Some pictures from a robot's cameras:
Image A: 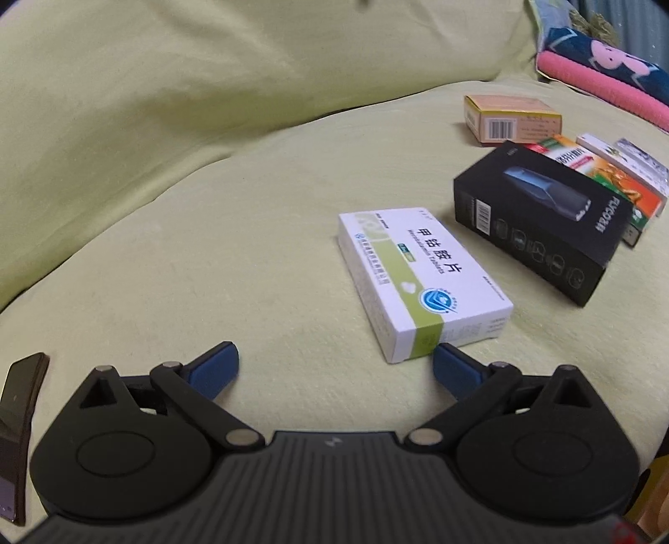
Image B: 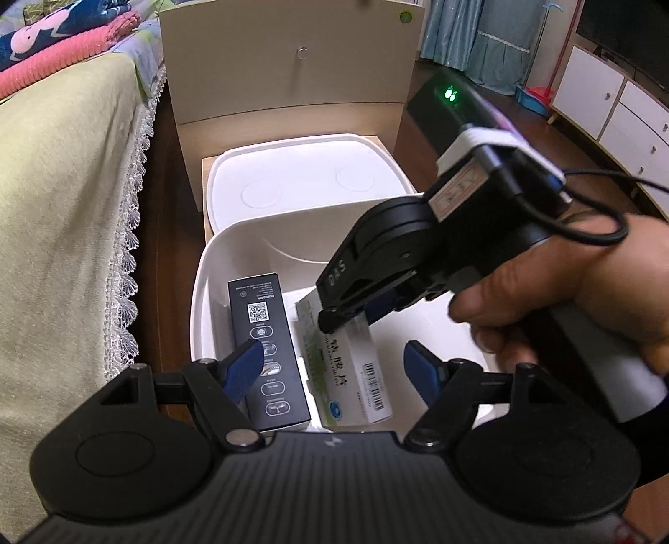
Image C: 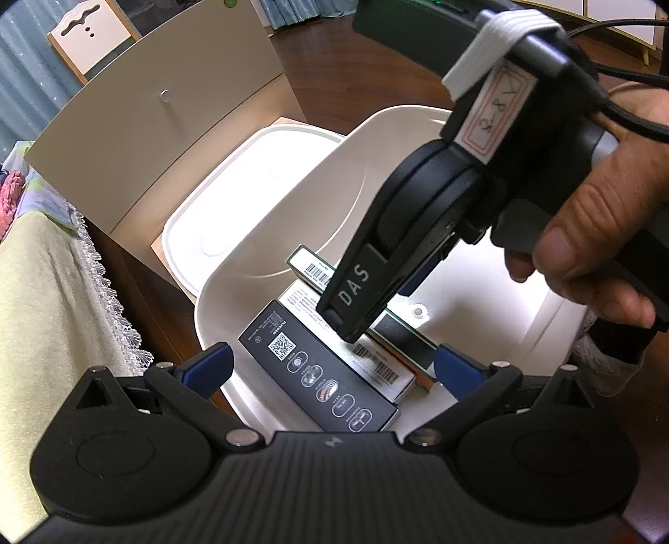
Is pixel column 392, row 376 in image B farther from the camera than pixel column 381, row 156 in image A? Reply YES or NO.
NO

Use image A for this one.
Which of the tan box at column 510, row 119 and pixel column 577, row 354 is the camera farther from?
The tan box at column 510, row 119

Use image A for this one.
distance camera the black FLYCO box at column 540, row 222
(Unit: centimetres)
16.6 cm

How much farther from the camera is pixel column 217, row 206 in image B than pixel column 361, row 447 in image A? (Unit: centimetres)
34.5 cm

